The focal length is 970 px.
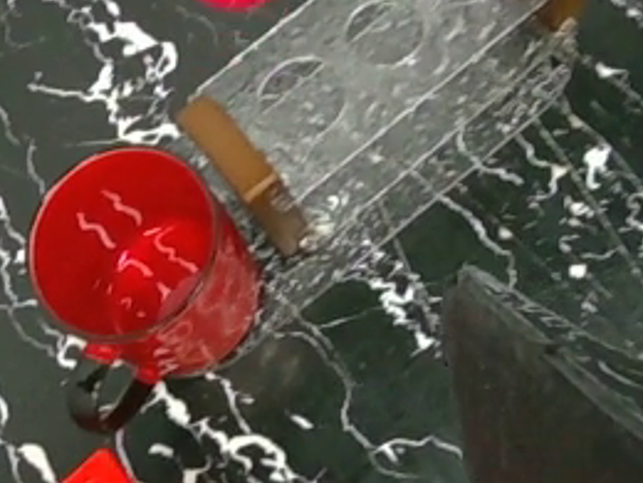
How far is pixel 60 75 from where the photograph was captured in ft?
1.792

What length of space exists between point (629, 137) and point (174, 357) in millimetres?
237

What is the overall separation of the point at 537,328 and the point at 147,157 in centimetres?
32.1

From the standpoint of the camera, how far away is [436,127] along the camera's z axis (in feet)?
1.484

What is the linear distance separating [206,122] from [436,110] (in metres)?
0.103

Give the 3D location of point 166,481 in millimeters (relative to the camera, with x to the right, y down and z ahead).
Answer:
(-73, 112, 459)

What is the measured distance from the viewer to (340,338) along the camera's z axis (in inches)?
18.36

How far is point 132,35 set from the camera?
0.546m

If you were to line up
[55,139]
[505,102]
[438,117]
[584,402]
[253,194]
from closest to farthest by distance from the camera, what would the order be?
1. [584,402]
2. [253,194]
3. [438,117]
4. [505,102]
5. [55,139]

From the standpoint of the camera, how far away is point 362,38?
436 mm

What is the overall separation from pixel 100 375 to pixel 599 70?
0.281 meters

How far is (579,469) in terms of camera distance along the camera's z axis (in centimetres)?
9.9

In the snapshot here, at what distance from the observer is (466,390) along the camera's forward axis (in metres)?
0.141

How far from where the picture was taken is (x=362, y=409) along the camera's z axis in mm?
454

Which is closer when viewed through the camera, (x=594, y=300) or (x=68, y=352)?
(x=594, y=300)

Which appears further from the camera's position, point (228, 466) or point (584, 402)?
point (228, 466)

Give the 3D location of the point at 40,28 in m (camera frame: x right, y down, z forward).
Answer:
(-0.169, -0.128, 0.560)

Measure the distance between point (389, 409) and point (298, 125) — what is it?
136 millimetres

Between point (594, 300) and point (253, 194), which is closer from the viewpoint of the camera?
point (253, 194)

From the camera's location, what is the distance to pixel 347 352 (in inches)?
18.22

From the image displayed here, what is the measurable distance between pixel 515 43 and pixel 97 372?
0.776ft

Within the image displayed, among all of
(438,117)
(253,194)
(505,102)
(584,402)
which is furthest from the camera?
(505,102)

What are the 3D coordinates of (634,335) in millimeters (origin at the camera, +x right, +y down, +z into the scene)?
(135, 40, 442)
